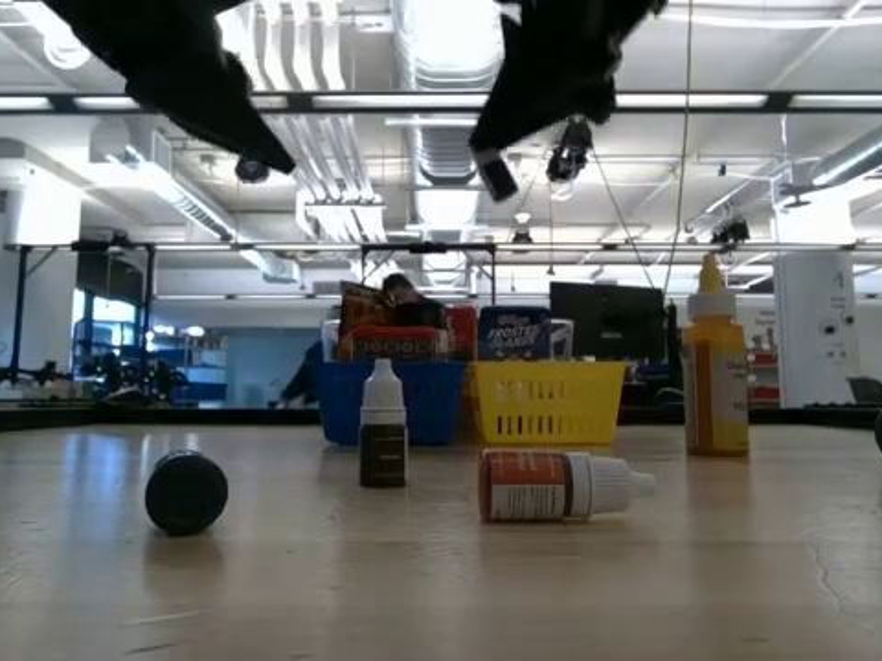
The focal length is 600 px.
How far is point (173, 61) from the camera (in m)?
0.315
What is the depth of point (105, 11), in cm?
26.9
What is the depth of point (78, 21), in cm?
26.8
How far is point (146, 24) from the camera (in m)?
0.299
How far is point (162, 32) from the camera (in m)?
0.305
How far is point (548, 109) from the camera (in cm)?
39.6
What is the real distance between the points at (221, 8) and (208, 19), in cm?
8.4
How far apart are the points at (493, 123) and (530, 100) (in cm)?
2.8
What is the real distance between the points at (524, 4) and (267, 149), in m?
0.209
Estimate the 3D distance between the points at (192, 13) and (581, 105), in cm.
24.2
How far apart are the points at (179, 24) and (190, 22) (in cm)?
0.6
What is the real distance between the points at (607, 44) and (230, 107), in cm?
22.5
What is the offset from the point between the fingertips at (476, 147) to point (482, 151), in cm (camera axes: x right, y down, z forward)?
0.4, 0.1, 0.4
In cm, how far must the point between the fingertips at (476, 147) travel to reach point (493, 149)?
1.1
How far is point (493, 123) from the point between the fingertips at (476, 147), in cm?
2.3
